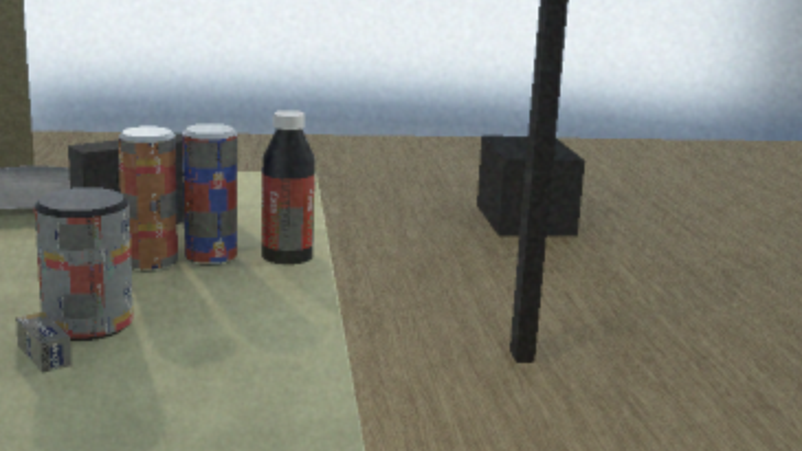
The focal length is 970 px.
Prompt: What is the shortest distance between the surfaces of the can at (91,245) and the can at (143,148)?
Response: around 8.8 centimeters

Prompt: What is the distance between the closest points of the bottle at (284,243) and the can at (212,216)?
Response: around 2.5 centimeters

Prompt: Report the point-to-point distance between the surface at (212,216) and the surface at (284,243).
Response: around 7.7 centimeters

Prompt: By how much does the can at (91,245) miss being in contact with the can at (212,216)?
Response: around 12.6 centimeters

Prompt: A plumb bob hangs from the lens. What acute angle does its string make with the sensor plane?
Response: around 17°

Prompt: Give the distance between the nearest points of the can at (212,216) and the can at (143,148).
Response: around 0.8 centimeters

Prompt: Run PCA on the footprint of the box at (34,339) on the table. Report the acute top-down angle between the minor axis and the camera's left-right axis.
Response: around 40°

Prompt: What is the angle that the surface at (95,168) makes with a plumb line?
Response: around 0°

